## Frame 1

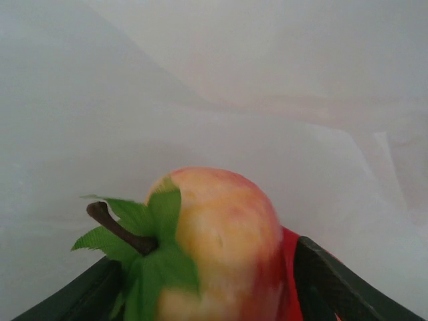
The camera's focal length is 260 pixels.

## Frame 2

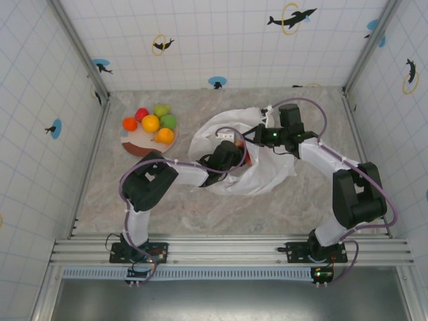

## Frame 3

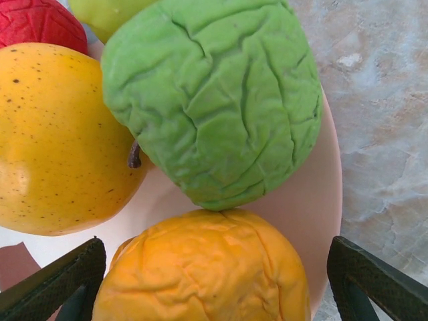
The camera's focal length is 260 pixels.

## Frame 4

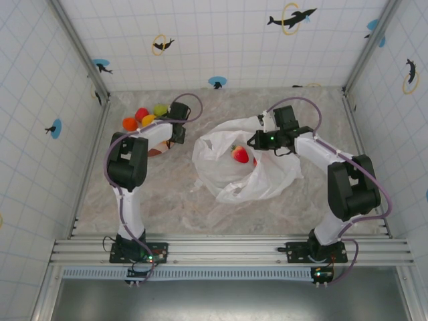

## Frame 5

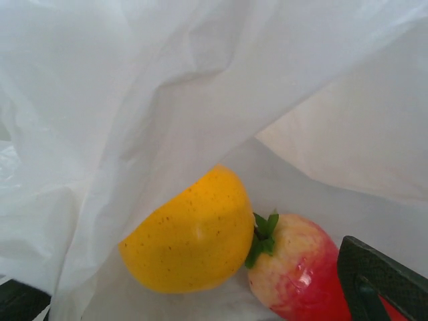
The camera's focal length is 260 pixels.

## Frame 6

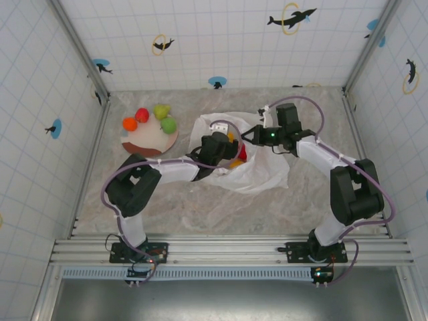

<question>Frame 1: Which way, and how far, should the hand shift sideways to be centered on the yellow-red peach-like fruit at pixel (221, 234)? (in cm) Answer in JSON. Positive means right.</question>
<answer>{"right_cm": 0.1}</answer>
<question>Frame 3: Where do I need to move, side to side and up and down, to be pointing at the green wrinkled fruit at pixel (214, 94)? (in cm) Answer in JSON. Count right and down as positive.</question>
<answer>{"right_cm": -0.1, "down_cm": -6.0}</answer>
